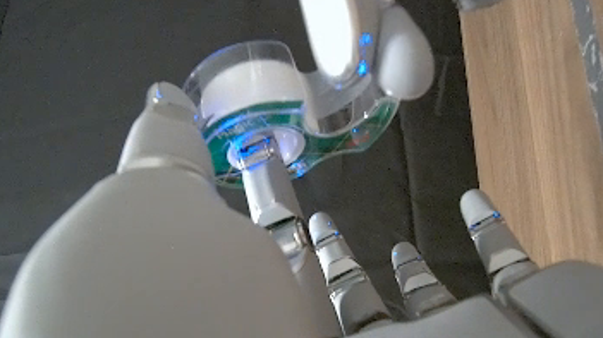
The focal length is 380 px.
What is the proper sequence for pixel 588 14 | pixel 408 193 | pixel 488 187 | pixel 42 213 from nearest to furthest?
pixel 588 14 → pixel 488 187 → pixel 408 193 → pixel 42 213

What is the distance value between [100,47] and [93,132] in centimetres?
16.7

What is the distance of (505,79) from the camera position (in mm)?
391

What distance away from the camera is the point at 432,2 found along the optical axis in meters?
0.658

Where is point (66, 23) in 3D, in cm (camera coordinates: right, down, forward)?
(-44.8, -24.8, 80.0)

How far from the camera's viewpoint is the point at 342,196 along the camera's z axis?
0.556 meters

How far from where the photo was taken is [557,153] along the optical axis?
28.6 cm

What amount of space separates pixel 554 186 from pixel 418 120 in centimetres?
30.3

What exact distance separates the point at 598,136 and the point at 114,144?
0.651 m

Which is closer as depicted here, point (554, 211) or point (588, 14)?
point (588, 14)

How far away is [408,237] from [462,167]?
0.408ft

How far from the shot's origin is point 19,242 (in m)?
0.617

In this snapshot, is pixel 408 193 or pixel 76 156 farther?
pixel 76 156

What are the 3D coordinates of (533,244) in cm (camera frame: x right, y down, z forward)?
(20.5, 6.2, 32.3)

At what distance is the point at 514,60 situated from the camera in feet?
1.216

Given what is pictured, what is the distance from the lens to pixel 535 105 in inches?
12.74

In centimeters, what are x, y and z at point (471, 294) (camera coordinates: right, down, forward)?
(22.3, 15.2, 47.5)

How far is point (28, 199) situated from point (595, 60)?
29.81 inches

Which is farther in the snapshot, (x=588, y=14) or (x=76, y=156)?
(x=76, y=156)

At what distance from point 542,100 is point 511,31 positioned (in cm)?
9.6

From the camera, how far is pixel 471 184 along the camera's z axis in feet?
1.741

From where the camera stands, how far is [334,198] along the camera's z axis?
1.829 ft

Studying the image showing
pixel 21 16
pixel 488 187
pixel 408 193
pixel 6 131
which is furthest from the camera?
pixel 21 16
